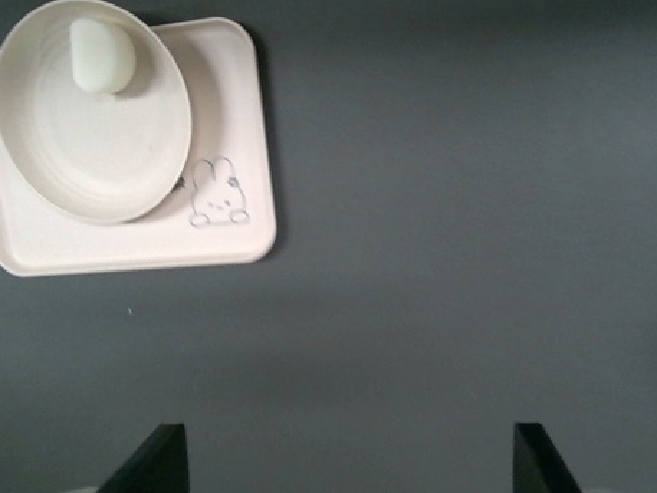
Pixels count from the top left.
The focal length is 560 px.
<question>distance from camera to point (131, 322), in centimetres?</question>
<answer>58.4</answer>
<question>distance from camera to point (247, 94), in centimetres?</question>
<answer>51.2</answer>
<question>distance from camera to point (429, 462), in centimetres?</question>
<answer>53.2</answer>
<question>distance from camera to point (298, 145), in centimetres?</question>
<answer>51.2</answer>
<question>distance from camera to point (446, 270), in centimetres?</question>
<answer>49.8</answer>
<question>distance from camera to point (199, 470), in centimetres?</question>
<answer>59.4</answer>
